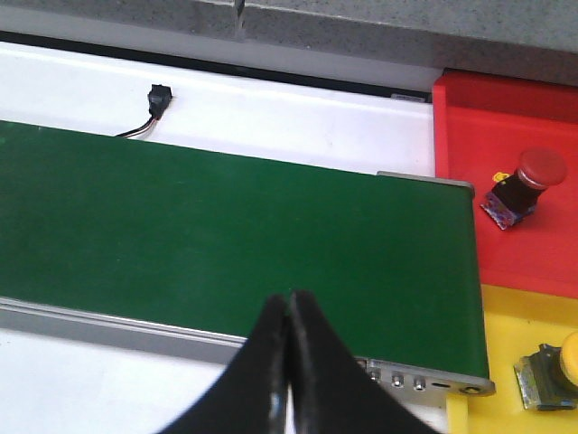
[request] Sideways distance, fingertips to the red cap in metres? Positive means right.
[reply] +0.206
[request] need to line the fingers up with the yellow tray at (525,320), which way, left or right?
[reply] right
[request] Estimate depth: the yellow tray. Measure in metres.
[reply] 0.367
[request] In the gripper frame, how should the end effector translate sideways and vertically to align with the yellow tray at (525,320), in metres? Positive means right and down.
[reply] +0.194, +0.145
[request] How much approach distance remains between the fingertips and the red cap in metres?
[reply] 0.247
